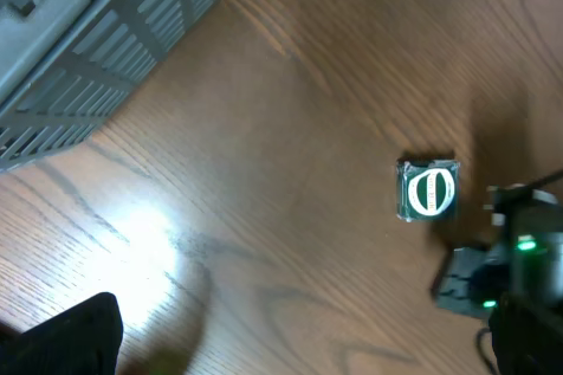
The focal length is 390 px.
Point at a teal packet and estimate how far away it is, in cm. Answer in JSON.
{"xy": [427, 179], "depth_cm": 41.3}
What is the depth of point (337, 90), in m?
0.414
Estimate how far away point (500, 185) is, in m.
0.464
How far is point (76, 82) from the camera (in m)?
0.202
